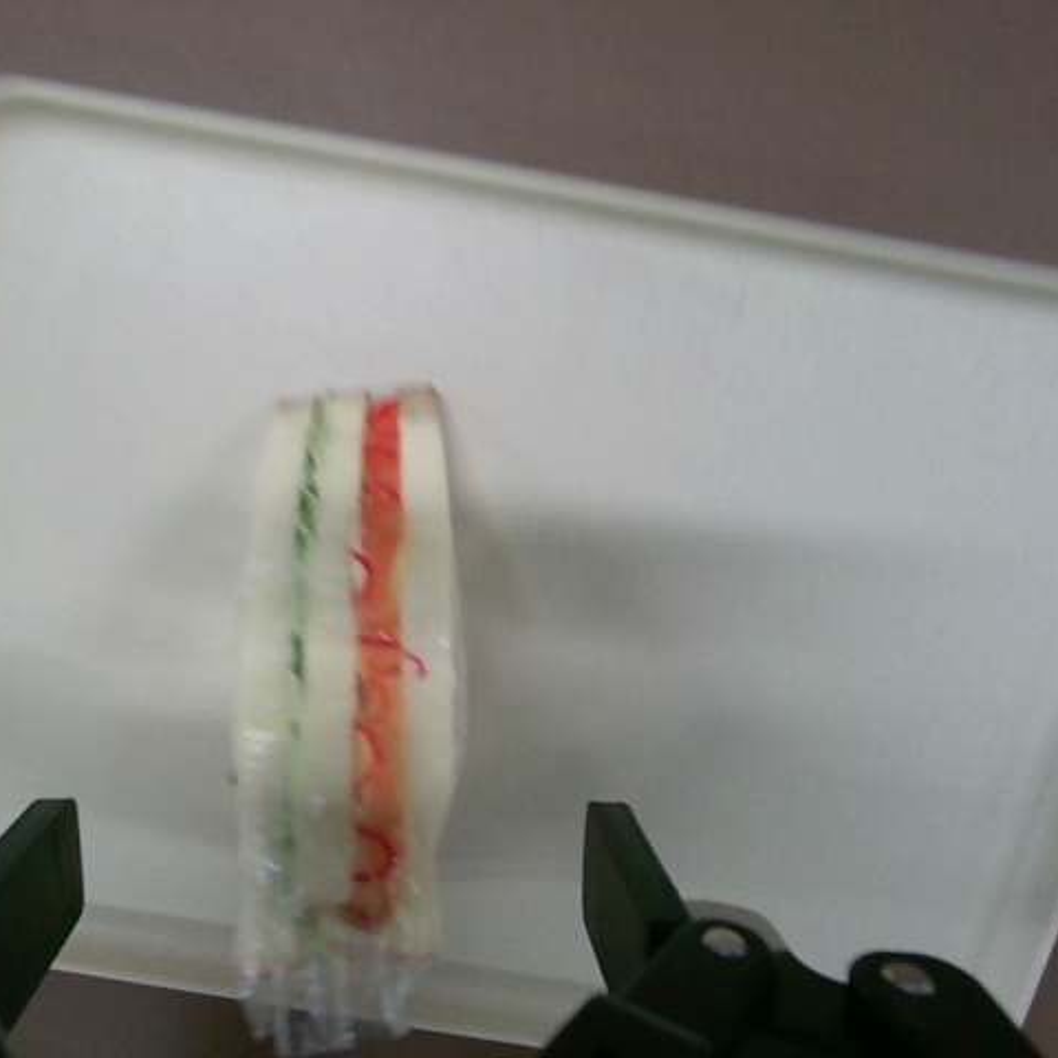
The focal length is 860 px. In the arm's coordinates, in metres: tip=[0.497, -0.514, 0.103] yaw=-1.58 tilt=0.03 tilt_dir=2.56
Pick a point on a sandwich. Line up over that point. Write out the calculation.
Sandwich: at (351, 728)
Where the gripper would land: (349, 754)
Gap right in the image ≈ 0.000 m
Gap up in the image ≈ 0.006 m
Image right, in the arm's axes = (cos(yaw), sin(yaw)) = (cos(-1.58), sin(-1.58)) = (-0.009, -1.000)
Image up, in the arm's axes = (-sin(yaw), cos(yaw)) = (1.000, -0.009)
Move = gap right × image right + gap up × image up = 0.000 × (-0.009, -1.000) + 0.006 × (1.000, -0.009) = (0.006, 0.000) m
New position = tip + move = (0.497, -0.514) + (0.006, 0.000) = (0.503, -0.514) m
Distance to move = √(0.006² + 0.000²) = 0.006 m
Already lined up (within 0.02 m)? 0.006 < 0.02, so yes
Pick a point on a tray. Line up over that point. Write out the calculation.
Tray: at (750, 554)
Where the gripper would land: (349, 754)
Gap right in the image ≈ 0.117 m
Gap up in the image ≈ 0.028 m
Image right, in the arm's axes = (cos(yaw), sin(yaw)) = (cos(-1.58), sin(-1.58)) = (-0.009, -1.000)
Image up, in the arm's axes = (-sin(yaw), cos(yaw)) = (1.000, -0.009)
Move = gap right × image right + gap up × image up = 0.117 × (-0.009, -1.000) + 0.028 × (1.000, -0.009) = (0.027, -0.117) m
New position = tip + move = (0.497, -0.514) + (0.027, -0.117) = (0.524, -0.631) m
Distance to move = √(0.027² + (-0.117)²) = 0.120 m
Already lined up (within 0.02 m)? 0.120 ≥ 0.02, so no
